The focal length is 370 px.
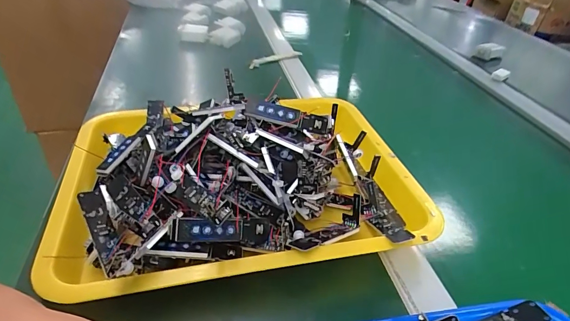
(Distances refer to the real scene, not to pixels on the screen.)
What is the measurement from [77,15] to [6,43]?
0.850 ft

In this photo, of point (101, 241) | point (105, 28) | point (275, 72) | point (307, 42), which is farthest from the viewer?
point (307, 42)

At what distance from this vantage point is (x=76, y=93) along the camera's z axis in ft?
3.50

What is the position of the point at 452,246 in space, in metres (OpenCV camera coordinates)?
(0.594, 0.303, 1.317)

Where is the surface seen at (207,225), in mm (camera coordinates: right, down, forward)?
(-59, 50, 281)

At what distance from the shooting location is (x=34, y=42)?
1.00m

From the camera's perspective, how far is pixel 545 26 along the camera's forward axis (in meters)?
2.09

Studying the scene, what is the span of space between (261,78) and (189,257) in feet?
1.53

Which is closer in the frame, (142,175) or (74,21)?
(142,175)

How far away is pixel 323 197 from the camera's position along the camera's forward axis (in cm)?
33.3

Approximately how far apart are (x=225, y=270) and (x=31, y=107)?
1133 mm

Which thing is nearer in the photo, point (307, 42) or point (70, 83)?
point (70, 83)

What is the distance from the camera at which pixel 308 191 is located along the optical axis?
12.61 inches

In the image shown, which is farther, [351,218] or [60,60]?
[60,60]

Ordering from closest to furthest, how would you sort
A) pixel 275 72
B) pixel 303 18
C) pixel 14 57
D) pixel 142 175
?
pixel 142 175 → pixel 275 72 → pixel 14 57 → pixel 303 18

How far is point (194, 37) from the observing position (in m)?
0.78

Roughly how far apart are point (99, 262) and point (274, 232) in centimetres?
13.9

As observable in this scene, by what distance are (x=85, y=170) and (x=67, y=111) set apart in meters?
0.88

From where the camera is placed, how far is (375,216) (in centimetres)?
34.8

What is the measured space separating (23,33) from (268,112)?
100.2 cm

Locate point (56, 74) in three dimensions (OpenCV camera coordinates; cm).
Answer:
(-64.3, -24.2, 104.7)

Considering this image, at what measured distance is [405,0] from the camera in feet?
4.02

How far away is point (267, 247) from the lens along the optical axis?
306 millimetres
